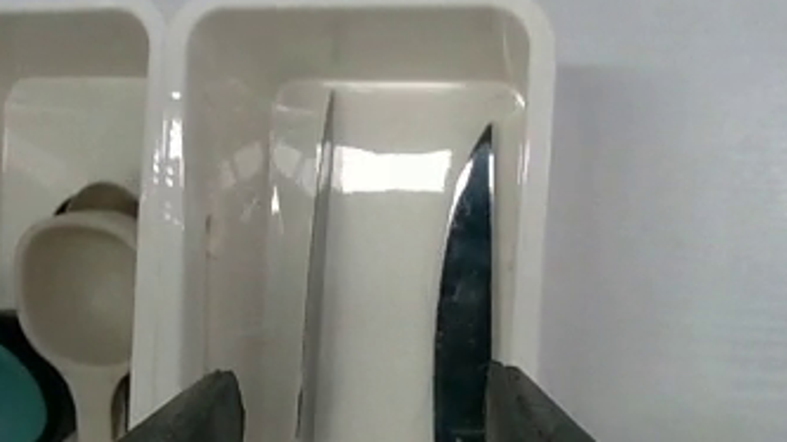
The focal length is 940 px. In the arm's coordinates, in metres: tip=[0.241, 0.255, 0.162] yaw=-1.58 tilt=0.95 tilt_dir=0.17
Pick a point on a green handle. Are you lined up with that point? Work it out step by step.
Green handle: at (462, 315)
Where the gripper would land if lowered vertically: (486, 354)
Offset right in the image ~ -0.007 m
Offset up in the image ~ 0.012 m
Image right, in the arm's axes = (cos(yaw), sin(yaw)) = (cos(-1.58), sin(-1.58)) = (-0.009, -1.000)
Image up, in the arm's axes = (-sin(yaw), cos(yaw)) = (1.000, -0.009)
Move = offset right * image right + offset up * image up = -0.007 * (-0.009, -1.000) + 0.012 * (1.000, -0.009) = (0.012, 0.007) m
Target = tip + move = (0.241, 0.255) + (0.012, 0.007) = (0.253, 0.262) m
Length of the move = sqrt(0.012**2 + 0.007**2) = 0.014 m
Lined up (within 0.02 m)? 0.014 < 0.02, so yes
